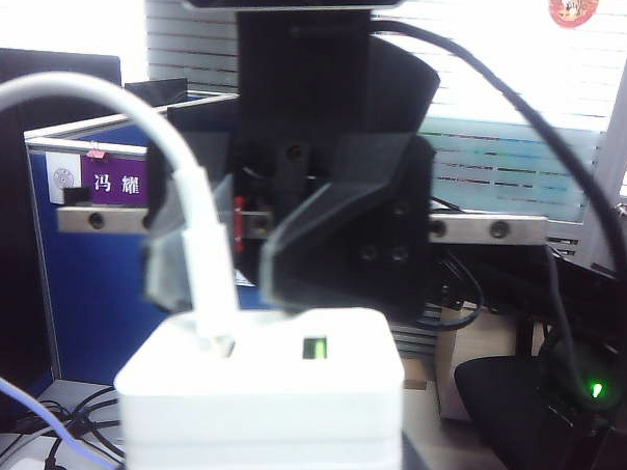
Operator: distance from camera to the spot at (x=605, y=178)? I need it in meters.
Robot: 1.72 m
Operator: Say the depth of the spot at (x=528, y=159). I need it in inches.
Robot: 69 in
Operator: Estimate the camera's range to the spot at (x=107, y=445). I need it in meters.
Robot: 0.70 m
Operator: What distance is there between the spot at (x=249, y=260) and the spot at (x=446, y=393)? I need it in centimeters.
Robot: 212 cm
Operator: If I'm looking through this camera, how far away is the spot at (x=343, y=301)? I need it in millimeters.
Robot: 149 mm
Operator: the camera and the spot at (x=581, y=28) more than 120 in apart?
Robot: no
